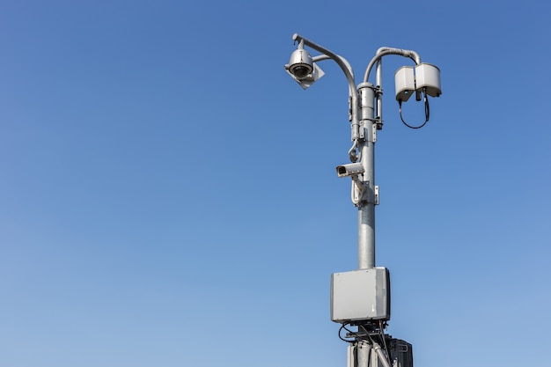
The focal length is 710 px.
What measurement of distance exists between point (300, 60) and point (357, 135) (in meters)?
1.32

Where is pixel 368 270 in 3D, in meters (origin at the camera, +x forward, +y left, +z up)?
(9.13, -1.19, -1.12)

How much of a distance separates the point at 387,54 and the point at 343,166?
2220 millimetres

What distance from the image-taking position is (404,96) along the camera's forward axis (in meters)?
10.2

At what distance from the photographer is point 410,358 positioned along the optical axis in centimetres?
913

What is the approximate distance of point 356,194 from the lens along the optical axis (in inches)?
380

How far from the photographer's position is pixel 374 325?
9.05 meters

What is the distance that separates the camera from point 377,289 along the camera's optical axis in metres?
8.97

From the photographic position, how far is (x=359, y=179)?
9484 millimetres

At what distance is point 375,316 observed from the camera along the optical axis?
890cm

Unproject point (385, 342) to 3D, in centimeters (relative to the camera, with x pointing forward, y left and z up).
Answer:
(888, -138, -199)

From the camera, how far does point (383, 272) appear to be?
9.05 m

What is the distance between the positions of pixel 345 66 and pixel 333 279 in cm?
310

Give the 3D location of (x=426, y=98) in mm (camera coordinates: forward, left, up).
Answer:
(10125, -2148, 1215)

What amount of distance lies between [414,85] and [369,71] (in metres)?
0.70

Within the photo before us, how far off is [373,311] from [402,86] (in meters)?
3.24

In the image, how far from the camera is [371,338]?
895 cm

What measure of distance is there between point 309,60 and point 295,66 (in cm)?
22
